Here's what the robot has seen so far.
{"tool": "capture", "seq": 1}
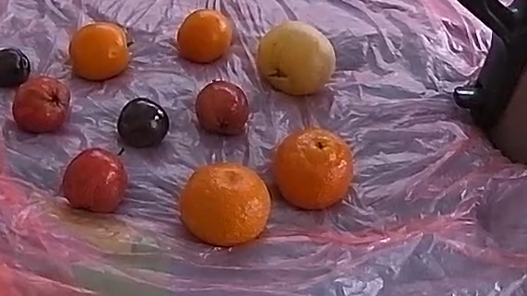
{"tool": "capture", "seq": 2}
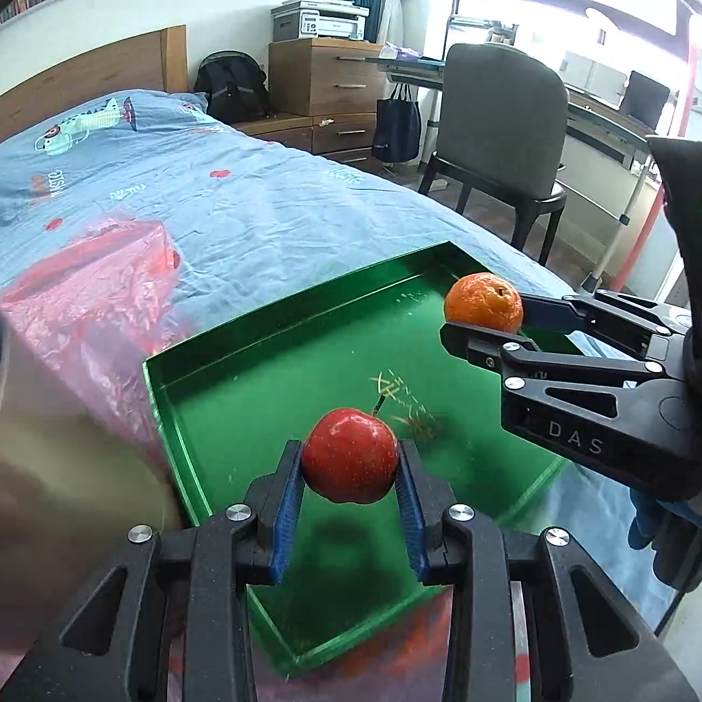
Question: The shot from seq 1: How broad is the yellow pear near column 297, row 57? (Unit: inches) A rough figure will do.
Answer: 2 in

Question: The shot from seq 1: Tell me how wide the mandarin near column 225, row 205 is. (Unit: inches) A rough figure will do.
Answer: 2 in

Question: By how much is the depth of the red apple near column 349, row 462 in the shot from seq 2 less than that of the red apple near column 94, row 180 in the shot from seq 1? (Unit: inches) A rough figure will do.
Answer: 8 in

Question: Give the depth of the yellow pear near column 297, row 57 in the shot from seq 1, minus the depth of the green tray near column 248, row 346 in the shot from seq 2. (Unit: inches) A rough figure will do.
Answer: 4 in

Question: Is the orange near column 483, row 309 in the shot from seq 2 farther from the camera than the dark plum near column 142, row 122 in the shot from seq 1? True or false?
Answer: false

